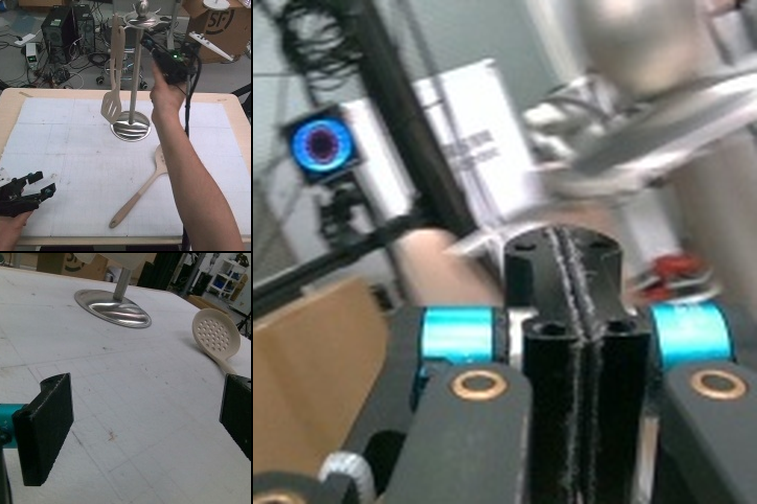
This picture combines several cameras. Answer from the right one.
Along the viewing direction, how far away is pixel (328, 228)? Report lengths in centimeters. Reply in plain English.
Measured from the camera, pixel (328, 228) is 132 cm away.

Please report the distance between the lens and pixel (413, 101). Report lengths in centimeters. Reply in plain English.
The depth of pixel (413, 101) is 139 cm.

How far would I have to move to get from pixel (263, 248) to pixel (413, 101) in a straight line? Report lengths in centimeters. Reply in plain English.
Straight-line distance, pixel (263, 248) to pixel (413, 101): 151 cm.

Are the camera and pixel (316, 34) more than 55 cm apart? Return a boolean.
True

